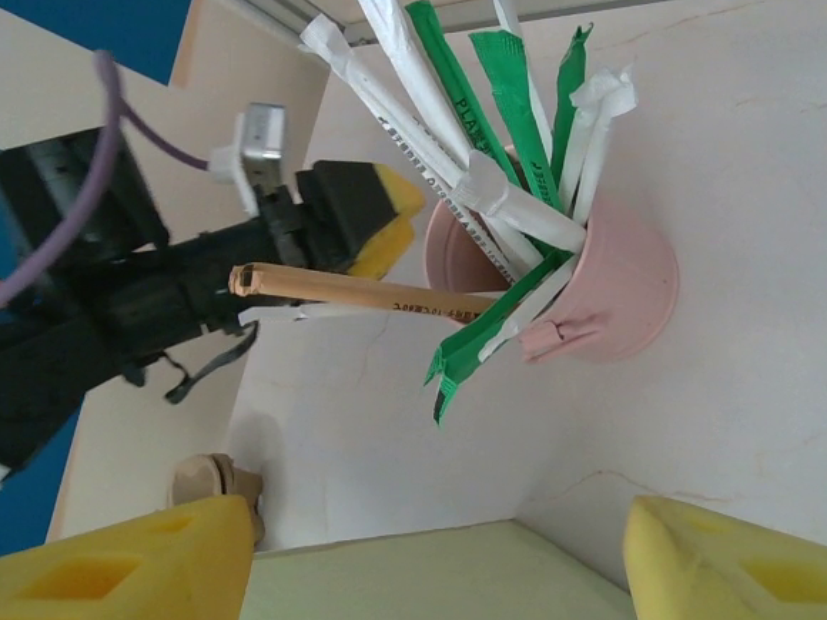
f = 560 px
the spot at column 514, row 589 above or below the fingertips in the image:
below
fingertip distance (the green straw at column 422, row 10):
210 mm
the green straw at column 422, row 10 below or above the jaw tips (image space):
above
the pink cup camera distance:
270 mm
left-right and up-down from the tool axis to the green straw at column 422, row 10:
left 6 mm; up 84 mm
